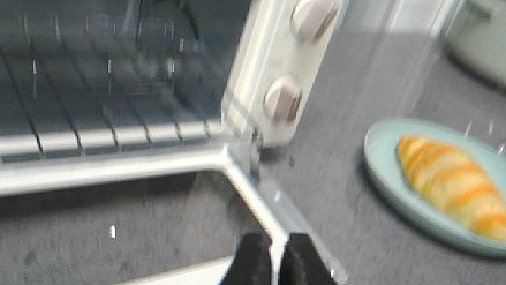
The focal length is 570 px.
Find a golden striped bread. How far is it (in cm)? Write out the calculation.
Position in the image: (445, 175)
Edges: (442, 210), (478, 163)
Size in the image = √((478 - 442)² + (210 - 163)²) = 59 px
True size ≈ 5.8 cm
Depth = focal length × true size / size in the image = 570 × 5.8 / 59 = 56.0 cm
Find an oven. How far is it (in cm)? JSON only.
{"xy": [125, 20], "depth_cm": 57.4}
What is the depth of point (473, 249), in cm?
49.6
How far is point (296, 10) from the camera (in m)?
0.431
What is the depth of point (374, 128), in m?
0.607
